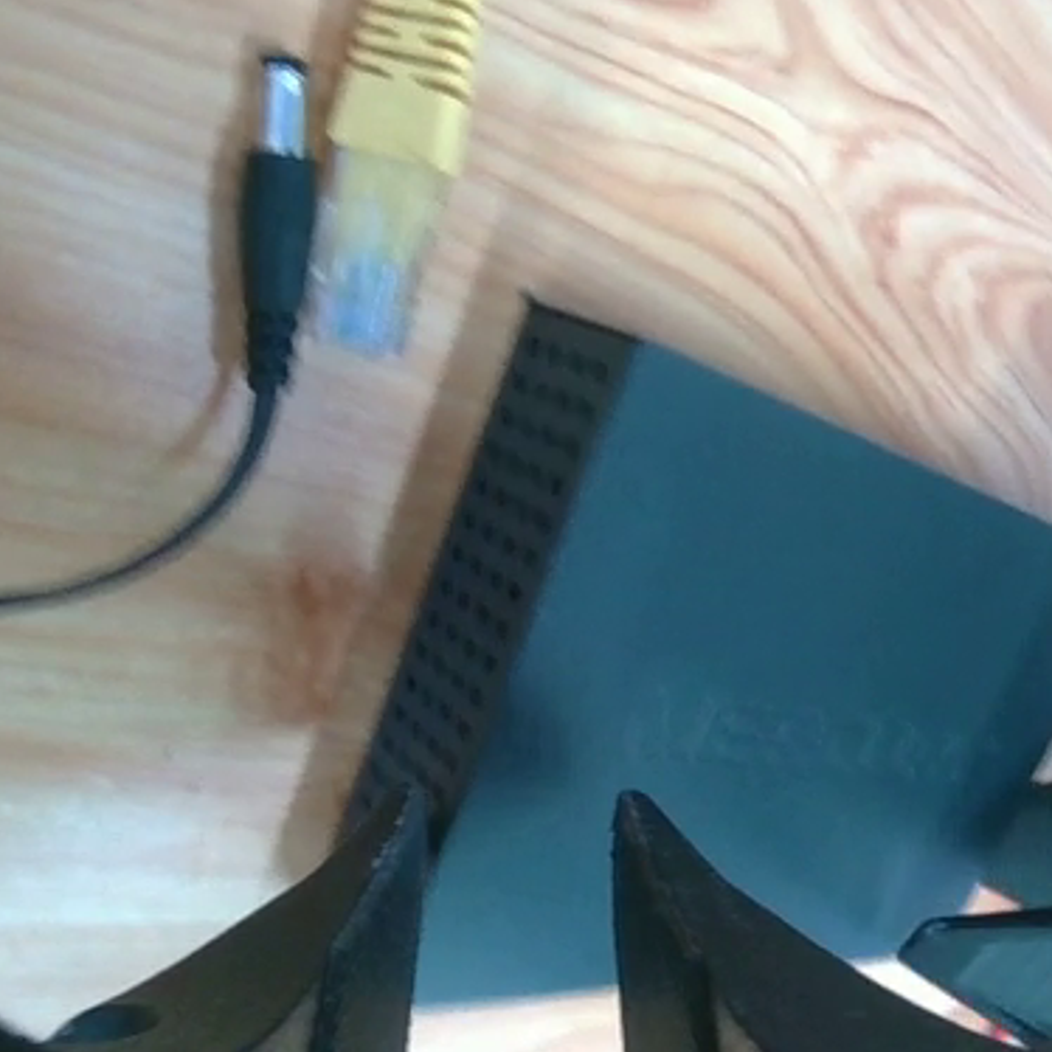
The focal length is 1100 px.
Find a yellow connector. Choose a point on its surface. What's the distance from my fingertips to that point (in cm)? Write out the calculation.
Where the fingertips would meet: at (517, 817), depth ≈ 14.9 cm
Yellow connector: at (409, 68), depth ≈ 11.7 cm
Ahead = object depth − fingertip depth = 11.7 − 14.9 = -3.2 cm
Right of the fingertips ≈ -1.1 cm
Down from the fingertips ≈ -8.5 cm
Distance = √(ahead² + right² + down²) = √((-3.2)² + (-1.1)² + (-8.5)²) = 9.1 cm
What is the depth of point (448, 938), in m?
0.154
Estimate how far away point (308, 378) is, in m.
0.136
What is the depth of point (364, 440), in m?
0.144
